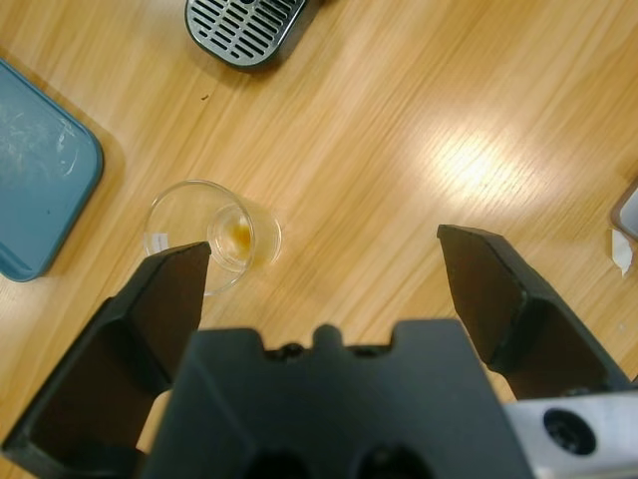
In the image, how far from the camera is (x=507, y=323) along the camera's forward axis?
0.252ft

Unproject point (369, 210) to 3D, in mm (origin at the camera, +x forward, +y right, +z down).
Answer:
(252, 37, -42)

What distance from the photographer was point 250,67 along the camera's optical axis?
225 mm

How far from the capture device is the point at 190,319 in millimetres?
100

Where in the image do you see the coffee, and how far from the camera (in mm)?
(239, 235), 262 mm

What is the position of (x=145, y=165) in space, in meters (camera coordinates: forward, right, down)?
(0.267, -0.164, -0.085)

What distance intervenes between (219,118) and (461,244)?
0.237 meters

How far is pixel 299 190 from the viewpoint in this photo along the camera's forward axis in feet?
0.840

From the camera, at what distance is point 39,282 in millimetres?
292

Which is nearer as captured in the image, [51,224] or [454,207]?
[454,207]

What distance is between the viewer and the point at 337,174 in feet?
0.824

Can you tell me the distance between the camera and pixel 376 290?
260mm

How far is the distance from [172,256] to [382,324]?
0.671ft

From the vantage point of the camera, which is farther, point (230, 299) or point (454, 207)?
point (230, 299)

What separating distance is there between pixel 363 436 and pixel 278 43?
0.852 ft

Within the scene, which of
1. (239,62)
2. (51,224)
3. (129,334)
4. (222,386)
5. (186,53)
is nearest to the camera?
(222,386)

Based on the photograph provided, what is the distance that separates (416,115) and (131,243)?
10.95 inches

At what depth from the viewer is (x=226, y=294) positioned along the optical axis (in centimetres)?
27.4
